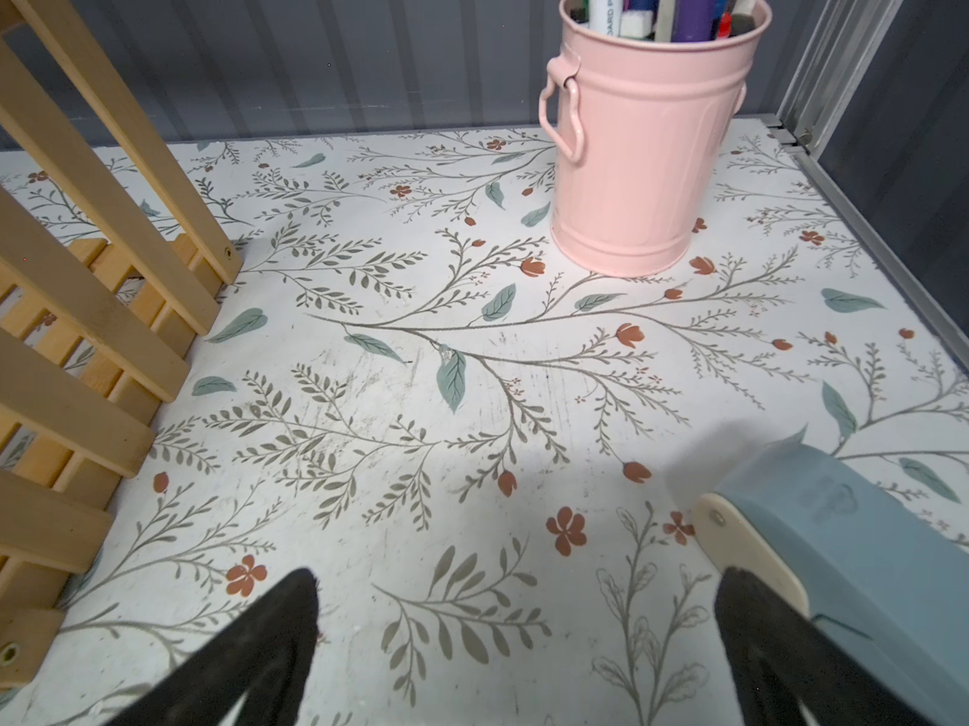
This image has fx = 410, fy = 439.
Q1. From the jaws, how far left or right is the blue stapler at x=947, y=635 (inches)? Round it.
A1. right 4 inches

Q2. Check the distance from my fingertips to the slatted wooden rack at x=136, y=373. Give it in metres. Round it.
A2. about 0.20 metres

